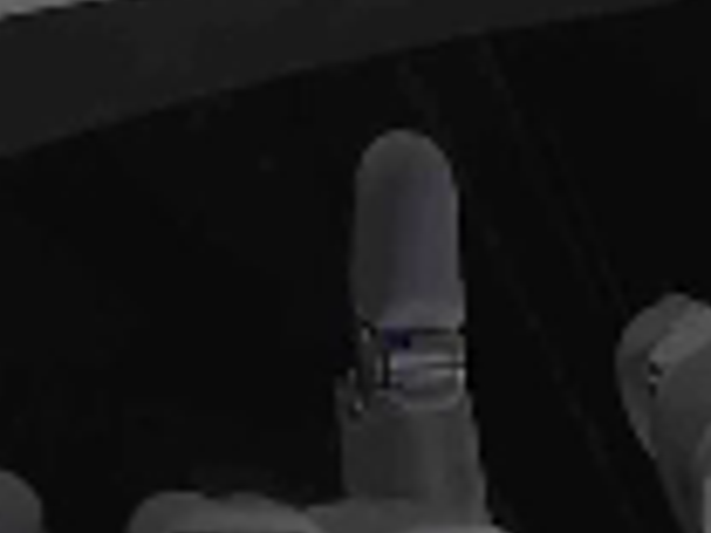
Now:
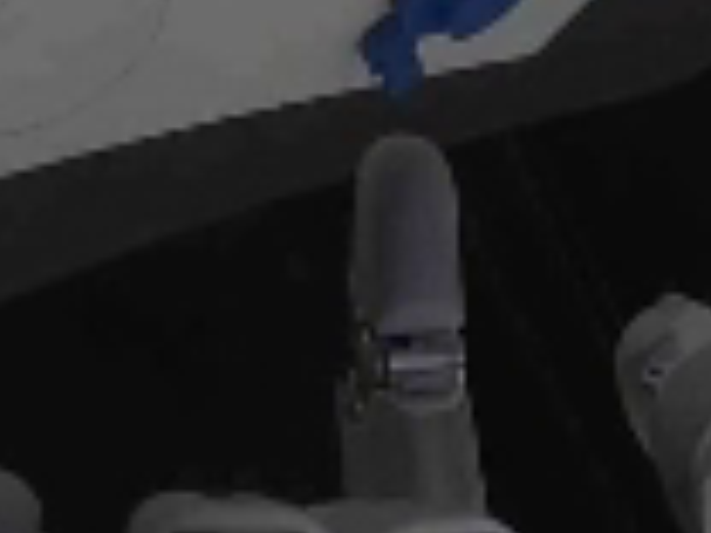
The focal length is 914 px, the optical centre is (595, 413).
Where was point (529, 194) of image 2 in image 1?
[507, 107]
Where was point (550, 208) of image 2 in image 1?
[528, 122]
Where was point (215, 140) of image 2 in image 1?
[178, 7]
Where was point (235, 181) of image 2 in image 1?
[200, 56]
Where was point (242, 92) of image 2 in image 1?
out of view
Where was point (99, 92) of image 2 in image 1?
out of view
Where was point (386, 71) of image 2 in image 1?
out of view
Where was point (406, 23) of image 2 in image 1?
out of view
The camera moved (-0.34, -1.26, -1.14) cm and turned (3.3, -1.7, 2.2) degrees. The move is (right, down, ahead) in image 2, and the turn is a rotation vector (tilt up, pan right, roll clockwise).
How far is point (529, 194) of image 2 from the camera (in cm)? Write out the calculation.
Same point in image 1: (507, 107)
Lens distortion: too large to triangulate
Depth ≈ 96.4 cm
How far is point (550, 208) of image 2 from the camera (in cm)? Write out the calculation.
Same point in image 1: (528, 122)
Lens distortion: too large to triangulate
Depth ≈ 97.6 cm
